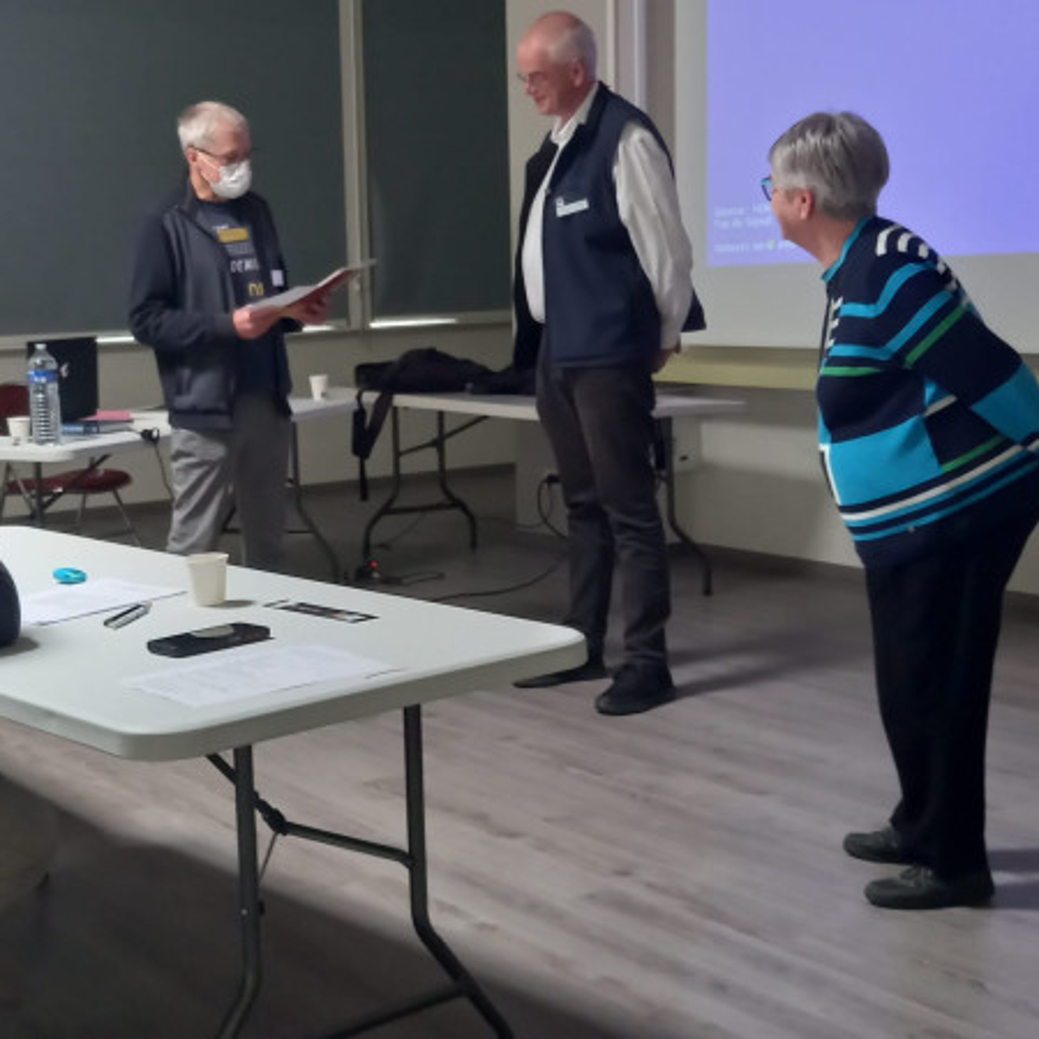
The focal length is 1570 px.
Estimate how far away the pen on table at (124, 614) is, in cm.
216.8
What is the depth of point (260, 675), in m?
1.840
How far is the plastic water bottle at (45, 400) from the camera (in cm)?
449.2
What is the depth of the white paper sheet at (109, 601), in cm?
229.5
